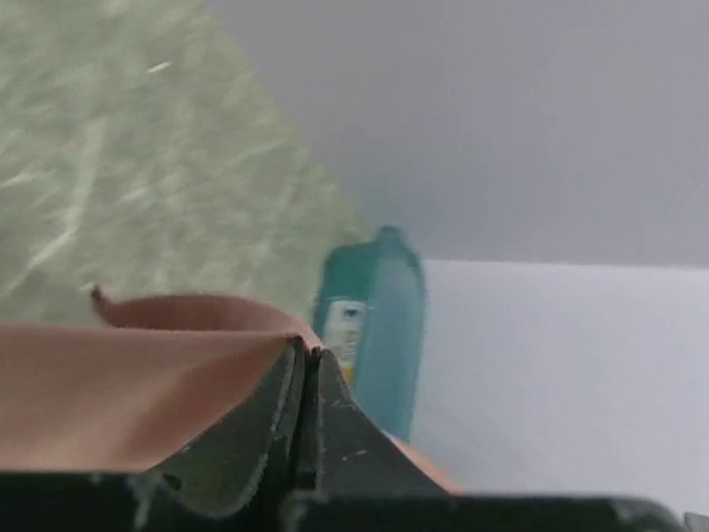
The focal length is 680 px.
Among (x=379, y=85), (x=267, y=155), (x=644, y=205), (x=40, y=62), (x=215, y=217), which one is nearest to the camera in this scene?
(x=40, y=62)

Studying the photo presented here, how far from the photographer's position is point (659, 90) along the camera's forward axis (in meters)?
0.630

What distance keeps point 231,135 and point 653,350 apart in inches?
25.93

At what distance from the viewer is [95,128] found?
1.651 feet

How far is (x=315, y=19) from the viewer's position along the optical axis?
2.050 ft

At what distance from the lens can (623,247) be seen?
948 millimetres

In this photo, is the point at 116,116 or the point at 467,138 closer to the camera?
the point at 116,116

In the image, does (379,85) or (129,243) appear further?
(379,85)

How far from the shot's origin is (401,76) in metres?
0.682

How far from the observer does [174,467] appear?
0.079 m

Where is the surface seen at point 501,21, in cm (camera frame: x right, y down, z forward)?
(12.6, -21.0, 58.5)

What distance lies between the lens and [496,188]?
0.861 m

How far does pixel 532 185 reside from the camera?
0.835 m

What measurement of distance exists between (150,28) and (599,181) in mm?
526

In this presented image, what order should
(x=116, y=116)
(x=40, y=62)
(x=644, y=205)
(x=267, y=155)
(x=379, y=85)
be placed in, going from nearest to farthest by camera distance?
(x=40, y=62)
(x=116, y=116)
(x=379, y=85)
(x=267, y=155)
(x=644, y=205)

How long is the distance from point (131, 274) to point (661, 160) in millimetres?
563

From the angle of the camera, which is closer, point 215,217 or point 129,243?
point 129,243

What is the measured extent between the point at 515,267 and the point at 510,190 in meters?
0.238

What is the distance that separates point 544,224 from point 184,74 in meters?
0.538

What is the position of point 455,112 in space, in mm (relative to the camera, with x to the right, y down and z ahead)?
(107, -163, 723)

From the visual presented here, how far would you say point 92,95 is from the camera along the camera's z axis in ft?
1.642

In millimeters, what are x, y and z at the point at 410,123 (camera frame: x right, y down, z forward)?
(62, -159, 756)

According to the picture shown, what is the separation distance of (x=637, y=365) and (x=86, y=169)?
780 millimetres
